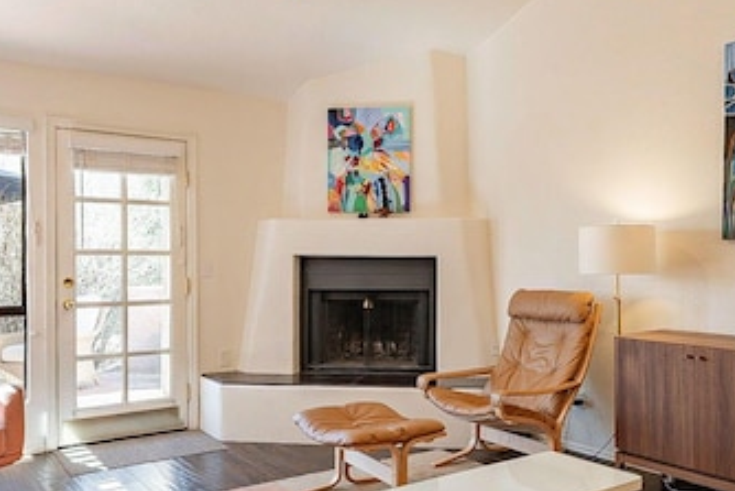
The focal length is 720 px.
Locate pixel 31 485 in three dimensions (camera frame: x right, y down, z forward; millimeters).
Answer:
(-1743, 1267, 3972)

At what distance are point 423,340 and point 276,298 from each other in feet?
3.50

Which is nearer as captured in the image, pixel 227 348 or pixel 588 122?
pixel 588 122

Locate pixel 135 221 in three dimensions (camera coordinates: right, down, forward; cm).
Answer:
(-153, -16, 504)

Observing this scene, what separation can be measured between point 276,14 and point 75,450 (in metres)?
2.92

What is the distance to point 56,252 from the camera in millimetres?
4722

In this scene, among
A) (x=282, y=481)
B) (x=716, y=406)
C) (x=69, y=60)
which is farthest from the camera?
(x=69, y=60)

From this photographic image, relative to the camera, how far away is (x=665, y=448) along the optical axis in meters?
3.23

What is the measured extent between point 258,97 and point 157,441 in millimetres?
2511

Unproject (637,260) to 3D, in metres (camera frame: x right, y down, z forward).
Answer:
(1.38, 0.08, 3.52)

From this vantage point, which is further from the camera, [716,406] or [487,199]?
[487,199]

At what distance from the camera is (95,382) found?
4.89 meters

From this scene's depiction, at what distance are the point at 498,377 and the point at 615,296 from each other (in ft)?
2.73

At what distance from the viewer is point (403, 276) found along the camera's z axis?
4.94 m

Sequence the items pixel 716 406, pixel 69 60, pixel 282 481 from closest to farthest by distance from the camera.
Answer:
pixel 716 406, pixel 282 481, pixel 69 60

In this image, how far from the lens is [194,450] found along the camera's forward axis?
4564 millimetres

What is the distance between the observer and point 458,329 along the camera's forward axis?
15.6 ft

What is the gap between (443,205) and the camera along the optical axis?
4930 millimetres

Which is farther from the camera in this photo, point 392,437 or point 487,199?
point 487,199

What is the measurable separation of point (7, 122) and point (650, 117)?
12.3 feet

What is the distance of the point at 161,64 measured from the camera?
191 inches

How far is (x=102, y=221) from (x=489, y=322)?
2.63 metres

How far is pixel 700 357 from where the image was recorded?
10.1 ft
